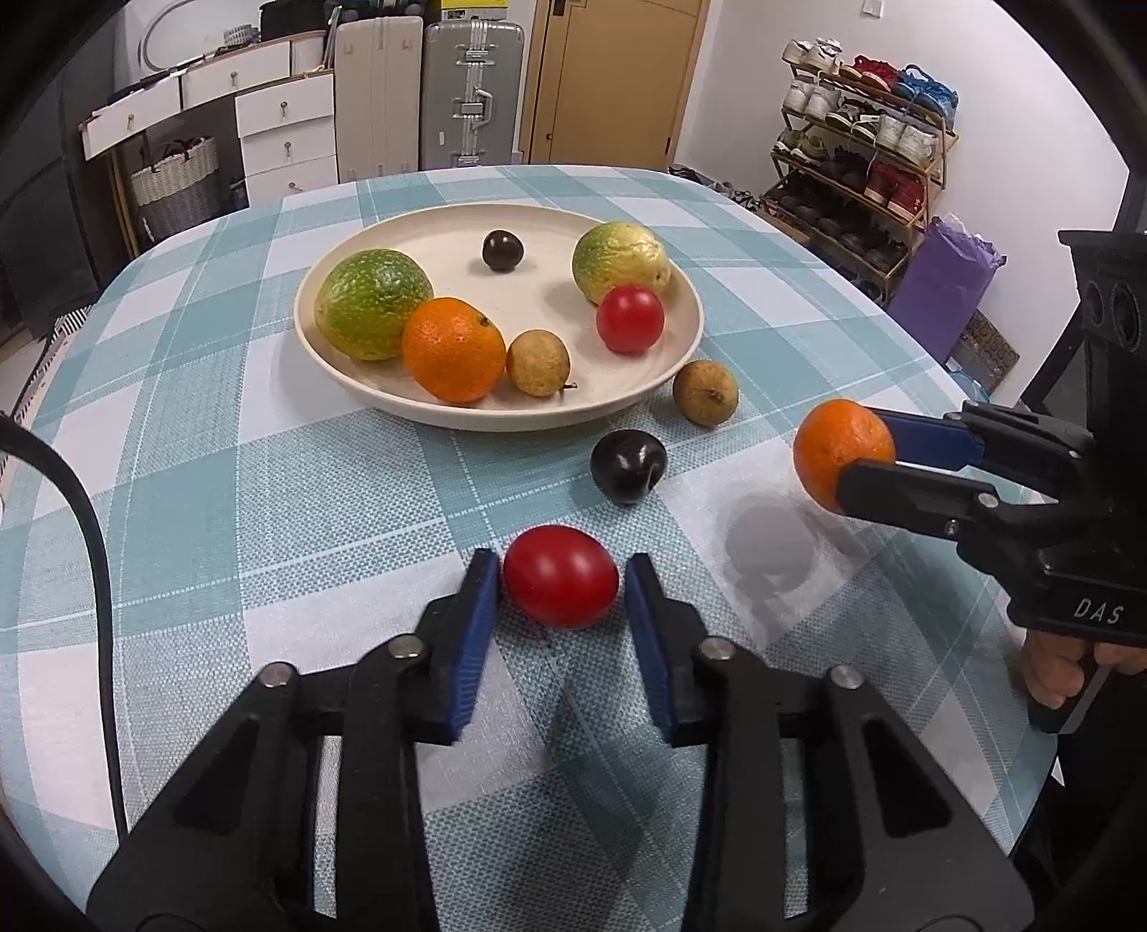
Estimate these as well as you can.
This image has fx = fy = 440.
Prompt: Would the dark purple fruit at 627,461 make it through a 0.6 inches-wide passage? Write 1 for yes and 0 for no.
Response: 0

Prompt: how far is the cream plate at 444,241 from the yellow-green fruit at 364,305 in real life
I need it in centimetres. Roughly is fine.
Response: 15 centimetres

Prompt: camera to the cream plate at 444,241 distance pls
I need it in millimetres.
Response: 297 millimetres

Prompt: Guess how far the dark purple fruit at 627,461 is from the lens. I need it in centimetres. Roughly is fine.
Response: 17 centimetres

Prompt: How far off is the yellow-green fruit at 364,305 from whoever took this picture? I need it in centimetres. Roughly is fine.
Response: 17 centimetres

